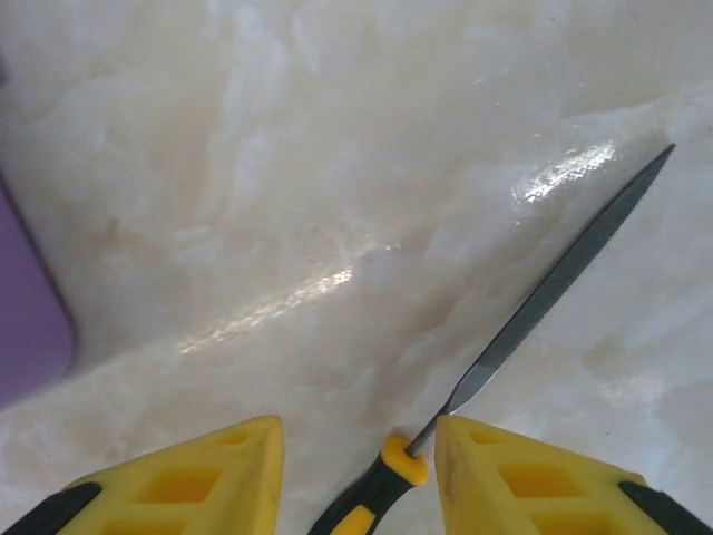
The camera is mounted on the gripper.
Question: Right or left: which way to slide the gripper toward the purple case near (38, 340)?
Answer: Left, judging by the image.

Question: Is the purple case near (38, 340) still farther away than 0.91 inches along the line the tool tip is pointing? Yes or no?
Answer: Yes.

